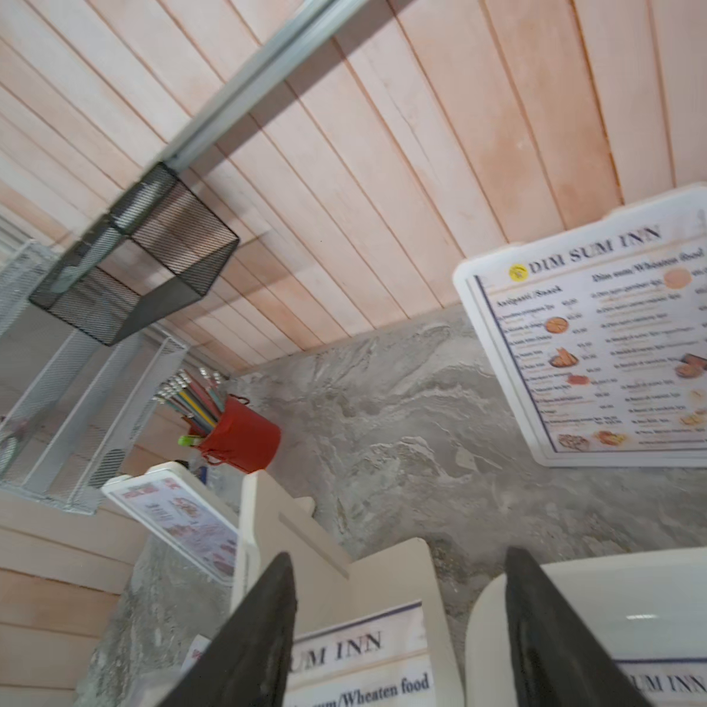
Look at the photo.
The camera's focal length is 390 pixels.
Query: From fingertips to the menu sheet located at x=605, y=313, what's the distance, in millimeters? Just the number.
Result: 244
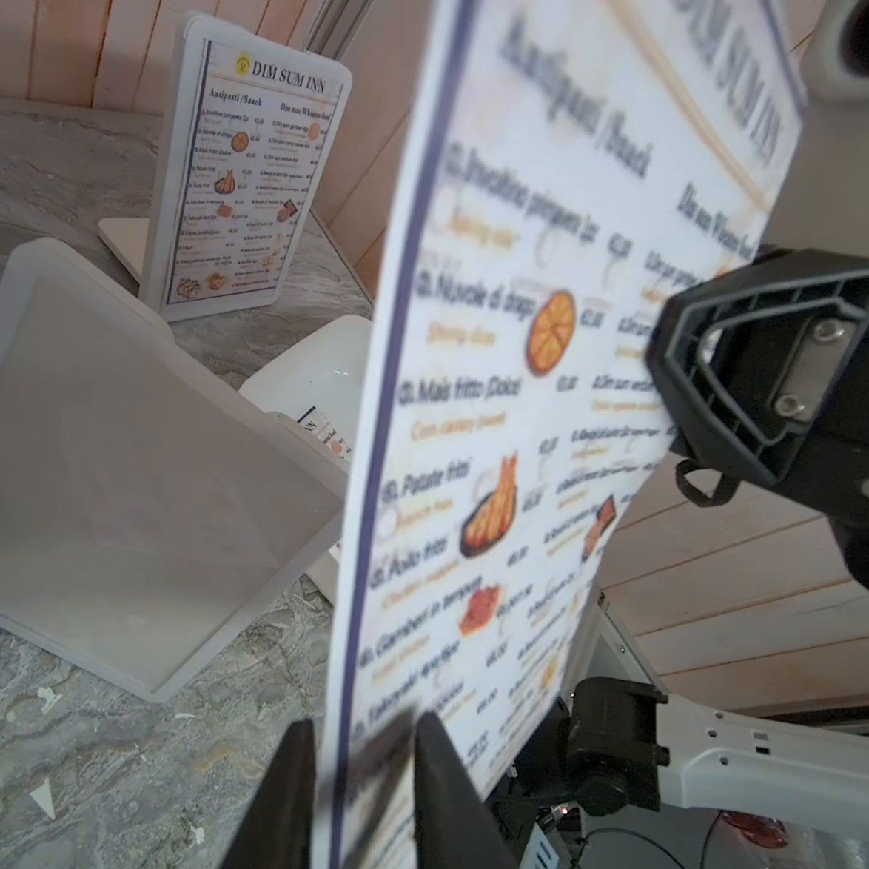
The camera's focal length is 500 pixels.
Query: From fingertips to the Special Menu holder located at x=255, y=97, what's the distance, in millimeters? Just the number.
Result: 407
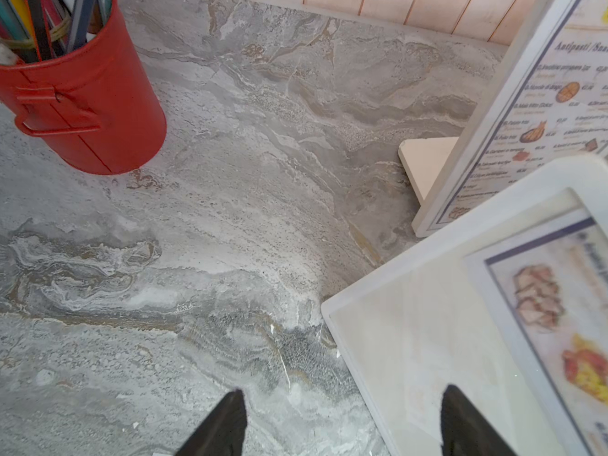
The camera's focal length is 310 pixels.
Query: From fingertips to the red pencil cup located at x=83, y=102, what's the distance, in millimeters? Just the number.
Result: 232
